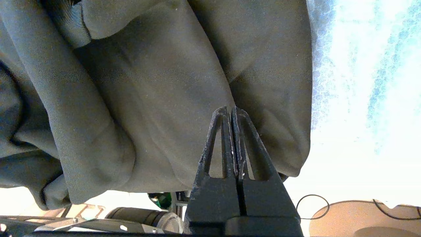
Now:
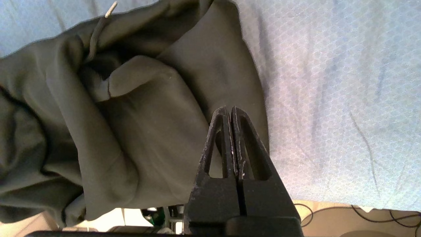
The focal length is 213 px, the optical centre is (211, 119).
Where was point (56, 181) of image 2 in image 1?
[35, 155]
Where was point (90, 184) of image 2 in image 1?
[69, 160]
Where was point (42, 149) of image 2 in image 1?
[15, 113]
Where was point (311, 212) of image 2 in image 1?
[328, 203]
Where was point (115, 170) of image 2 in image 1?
[103, 143]
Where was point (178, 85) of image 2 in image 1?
[188, 22]
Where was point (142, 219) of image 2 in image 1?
[149, 200]
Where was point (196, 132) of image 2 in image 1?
[211, 95]
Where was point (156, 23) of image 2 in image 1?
out of view
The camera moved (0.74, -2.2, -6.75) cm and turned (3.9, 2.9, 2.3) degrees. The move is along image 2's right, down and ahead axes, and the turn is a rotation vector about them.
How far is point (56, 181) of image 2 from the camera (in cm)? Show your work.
Same point in image 1: (35, 155)
Lens distortion: small
With the camera's turn undone = (35, 155) rotated by (-3.9, -2.9, -2.3) degrees = (15, 180)
Disparity in x = 15 − 56 = -41 px
Pixels from centre = 15 − 211 = -196 px
Depth = (focal length × move right − pixels from centre × move ahead) ÷ disparity = (213 × 0.74 − (-196) × (-6.75)) ÷ (-41) = (157.62 − 1323) ÷ (-41) = -1165.38 ÷ (-41) = 28.4 cm
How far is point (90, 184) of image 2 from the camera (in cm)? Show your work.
Same point in image 1: (69, 160)
Lens distortion: small
With the camera's turn undone = (69, 160) rotated by (-3.9, -2.9, -2.3) degrees = (52, 183)
Disparity in x = 52 − 90 = -38 px
Pixels from centre = 52 − 211 = -159 px
Depth = (focal length × move right − pixels from centre × move ahead) ÷ disparity = (213 × 0.74 − (-159) × (-6.75)) ÷ (-38) = (157.62 − 1073.25) ÷ (-38) = -915.63 ÷ (-38) = 24.1 cm
